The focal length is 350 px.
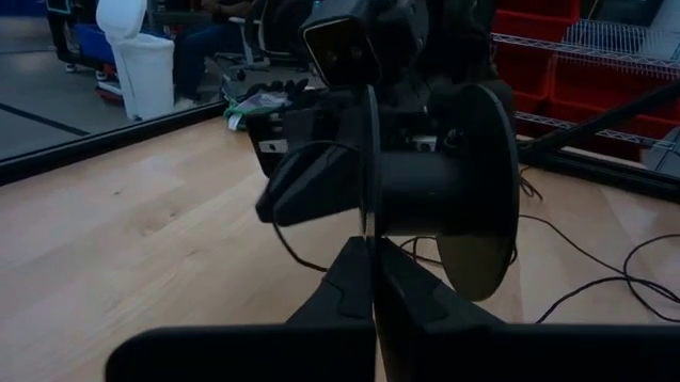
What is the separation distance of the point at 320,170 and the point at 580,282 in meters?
0.29

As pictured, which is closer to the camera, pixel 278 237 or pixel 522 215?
pixel 278 237

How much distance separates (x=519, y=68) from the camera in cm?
168.3

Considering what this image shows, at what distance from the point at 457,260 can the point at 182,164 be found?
35.9 cm

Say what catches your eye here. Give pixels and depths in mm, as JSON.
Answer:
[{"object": "round black puck", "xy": [442, 202], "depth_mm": 154}]

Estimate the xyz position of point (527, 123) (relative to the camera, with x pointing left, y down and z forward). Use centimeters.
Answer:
(-93.5, -33.7, 170.6)

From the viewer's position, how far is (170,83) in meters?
2.53

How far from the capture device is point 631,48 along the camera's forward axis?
161.5 cm

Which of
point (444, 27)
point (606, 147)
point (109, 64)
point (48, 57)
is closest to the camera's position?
point (444, 27)

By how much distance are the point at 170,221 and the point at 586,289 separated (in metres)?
0.39

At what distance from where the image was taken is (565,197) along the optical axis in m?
0.48

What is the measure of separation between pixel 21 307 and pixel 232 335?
277 mm

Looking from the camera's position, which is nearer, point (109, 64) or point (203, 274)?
point (203, 274)

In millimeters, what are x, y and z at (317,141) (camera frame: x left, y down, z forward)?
(13, -29, 203)

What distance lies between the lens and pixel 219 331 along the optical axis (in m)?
0.04

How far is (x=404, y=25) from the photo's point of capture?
0.628ft

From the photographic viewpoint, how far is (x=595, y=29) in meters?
1.62

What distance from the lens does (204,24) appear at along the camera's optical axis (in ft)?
8.60
